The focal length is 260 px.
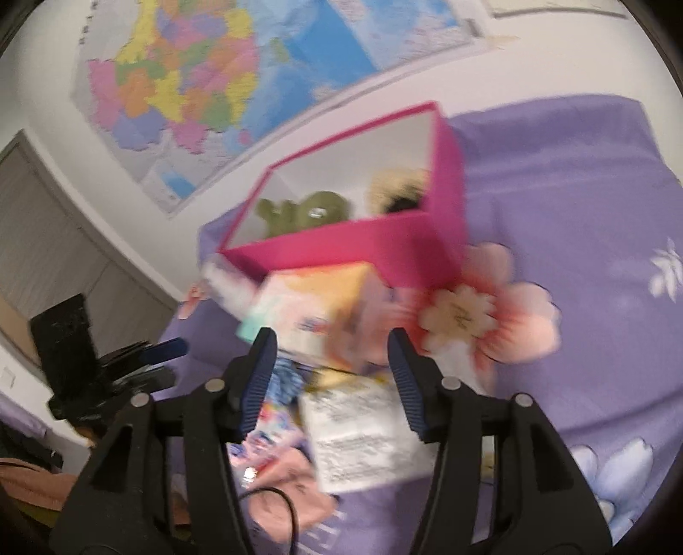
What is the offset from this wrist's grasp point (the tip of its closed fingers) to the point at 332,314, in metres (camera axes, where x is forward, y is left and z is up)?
(0.069, 0.000, 0.002)

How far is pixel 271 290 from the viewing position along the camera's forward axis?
263mm

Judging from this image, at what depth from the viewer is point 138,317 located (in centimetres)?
119.5

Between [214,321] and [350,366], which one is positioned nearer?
[350,366]

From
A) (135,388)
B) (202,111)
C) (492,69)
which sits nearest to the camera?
(135,388)

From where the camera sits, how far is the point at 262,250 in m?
0.271

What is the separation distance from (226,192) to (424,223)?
54.1cm

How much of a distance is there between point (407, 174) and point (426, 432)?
25.6 cm

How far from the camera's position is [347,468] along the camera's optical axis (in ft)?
0.433

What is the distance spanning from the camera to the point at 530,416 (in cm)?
5.4

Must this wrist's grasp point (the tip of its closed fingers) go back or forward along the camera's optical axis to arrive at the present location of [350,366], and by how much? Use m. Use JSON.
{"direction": "forward", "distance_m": 0.065}

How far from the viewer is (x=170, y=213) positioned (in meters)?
0.742

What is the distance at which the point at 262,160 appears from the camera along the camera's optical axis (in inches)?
18.38

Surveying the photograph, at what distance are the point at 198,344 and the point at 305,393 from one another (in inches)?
12.02

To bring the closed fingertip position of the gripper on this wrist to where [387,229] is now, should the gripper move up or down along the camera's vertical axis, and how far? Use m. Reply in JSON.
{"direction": "up", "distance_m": 0.064}

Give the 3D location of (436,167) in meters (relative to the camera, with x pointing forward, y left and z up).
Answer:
(0.177, -0.080, 0.076)

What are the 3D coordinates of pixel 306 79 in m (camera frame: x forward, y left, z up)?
(0.312, 0.036, 0.277)

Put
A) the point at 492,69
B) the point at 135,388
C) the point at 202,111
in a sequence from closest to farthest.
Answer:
the point at 135,388 < the point at 492,69 < the point at 202,111

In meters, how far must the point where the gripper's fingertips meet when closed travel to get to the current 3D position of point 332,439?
0.080

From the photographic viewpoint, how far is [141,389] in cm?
15.3

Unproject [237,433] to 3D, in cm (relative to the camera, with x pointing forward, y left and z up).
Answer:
(6.1, 2.7, -4.8)

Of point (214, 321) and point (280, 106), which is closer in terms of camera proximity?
point (280, 106)

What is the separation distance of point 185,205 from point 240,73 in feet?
1.553

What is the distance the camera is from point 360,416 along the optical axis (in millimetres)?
151

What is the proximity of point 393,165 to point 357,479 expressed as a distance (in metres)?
0.343

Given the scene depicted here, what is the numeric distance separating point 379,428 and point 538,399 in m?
0.108
